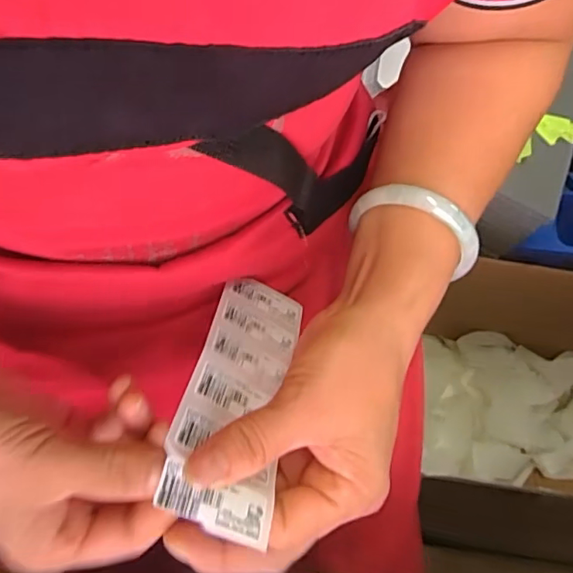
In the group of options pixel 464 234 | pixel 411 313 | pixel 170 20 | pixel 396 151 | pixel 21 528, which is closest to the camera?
pixel 170 20

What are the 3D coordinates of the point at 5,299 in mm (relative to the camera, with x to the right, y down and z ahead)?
(-155, 7, 262)

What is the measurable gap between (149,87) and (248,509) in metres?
0.170

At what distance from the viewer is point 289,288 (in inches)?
12.86

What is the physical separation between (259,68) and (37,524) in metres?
0.204

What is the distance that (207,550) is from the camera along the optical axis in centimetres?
22.0

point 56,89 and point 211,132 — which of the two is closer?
point 56,89

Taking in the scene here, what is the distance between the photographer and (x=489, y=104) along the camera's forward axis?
0.968 feet

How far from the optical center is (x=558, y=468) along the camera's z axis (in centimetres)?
102.5

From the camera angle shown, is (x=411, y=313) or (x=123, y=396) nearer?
(x=123, y=396)

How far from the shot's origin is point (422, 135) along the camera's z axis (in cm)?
30.9

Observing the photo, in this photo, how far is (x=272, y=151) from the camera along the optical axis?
0.244 m

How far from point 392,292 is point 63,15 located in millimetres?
181

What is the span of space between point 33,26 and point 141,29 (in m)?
0.035

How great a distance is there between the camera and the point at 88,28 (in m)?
0.158

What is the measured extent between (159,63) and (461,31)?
0.199 meters

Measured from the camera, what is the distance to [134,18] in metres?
0.162

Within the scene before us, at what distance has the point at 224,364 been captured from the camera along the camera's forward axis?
0.252 m

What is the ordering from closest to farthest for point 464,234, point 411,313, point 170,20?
1. point 170,20
2. point 411,313
3. point 464,234

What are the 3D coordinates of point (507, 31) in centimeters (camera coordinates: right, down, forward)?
(11.7, -13.9, 29.0)

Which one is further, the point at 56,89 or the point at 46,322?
the point at 46,322

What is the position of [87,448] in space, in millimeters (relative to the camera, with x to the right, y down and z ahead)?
(-83, 66, 204)

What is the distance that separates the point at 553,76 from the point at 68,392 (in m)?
0.341
